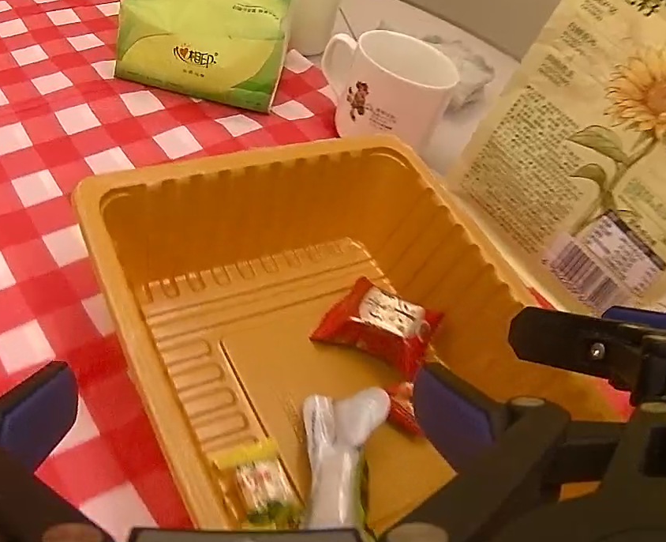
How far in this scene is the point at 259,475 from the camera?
0.262 m

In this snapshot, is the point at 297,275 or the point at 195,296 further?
the point at 297,275

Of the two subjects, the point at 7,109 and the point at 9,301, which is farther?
the point at 7,109

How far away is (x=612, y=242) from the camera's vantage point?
0.386 metres

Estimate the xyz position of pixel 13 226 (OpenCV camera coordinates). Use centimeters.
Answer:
(-19.4, -2.5, 32.1)

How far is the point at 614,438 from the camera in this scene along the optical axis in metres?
0.086

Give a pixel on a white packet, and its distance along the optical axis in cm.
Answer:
(337, 458), 26.8 cm

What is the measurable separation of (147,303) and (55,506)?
10.17 inches

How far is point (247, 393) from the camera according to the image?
0.301 metres

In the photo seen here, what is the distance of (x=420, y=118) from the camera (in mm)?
430

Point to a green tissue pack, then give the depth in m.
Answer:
(203, 43), 0.413 m

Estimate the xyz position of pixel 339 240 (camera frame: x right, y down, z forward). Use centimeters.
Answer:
(0.5, -2.0, 39.3)

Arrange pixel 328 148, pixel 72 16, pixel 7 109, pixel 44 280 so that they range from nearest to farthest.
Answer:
pixel 44 280
pixel 328 148
pixel 7 109
pixel 72 16

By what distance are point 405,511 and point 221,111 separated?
328 millimetres

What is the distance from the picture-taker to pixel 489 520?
6.6 centimetres

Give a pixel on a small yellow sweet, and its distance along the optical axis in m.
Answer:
(258, 486), 0.258 m

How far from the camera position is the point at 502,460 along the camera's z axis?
0.269 ft

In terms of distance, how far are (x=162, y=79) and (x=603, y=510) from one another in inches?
17.61

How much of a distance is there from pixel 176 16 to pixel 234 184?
0.181m

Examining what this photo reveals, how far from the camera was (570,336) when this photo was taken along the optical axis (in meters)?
0.193
